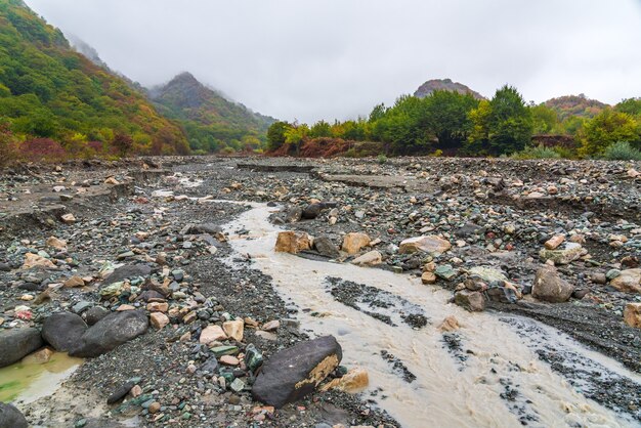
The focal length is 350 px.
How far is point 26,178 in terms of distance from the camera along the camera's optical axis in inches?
562

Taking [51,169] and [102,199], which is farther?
[51,169]

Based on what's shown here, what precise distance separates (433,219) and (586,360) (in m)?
5.44

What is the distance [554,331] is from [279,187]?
44.6ft

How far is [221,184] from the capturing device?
1989cm

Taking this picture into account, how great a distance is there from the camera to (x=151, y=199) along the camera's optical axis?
15.2 metres

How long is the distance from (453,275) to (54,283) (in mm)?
6612

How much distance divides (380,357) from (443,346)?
89 cm

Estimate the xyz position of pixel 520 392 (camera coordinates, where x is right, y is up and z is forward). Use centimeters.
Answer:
(208, -186, 365)

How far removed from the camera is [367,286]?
6.38 metres

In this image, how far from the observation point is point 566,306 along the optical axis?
522 centimetres

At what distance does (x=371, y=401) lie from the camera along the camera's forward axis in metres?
3.51

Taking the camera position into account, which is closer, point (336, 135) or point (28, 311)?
point (28, 311)

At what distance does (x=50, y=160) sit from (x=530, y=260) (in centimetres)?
2408

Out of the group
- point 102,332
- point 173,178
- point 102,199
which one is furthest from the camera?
point 173,178

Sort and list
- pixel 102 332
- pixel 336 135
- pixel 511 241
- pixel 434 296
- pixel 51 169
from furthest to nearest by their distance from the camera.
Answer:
pixel 336 135 > pixel 51 169 > pixel 511 241 > pixel 434 296 > pixel 102 332

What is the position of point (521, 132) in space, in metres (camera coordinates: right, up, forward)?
(16.58, 6.71, 28.91)

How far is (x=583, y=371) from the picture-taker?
3951 millimetres

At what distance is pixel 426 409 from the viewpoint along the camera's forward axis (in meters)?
3.47

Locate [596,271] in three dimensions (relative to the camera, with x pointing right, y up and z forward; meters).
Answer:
(4.70, -0.99, 5.98)

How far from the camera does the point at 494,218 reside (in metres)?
8.91

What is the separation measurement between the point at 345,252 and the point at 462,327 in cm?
357

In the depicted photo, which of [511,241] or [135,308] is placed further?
[511,241]
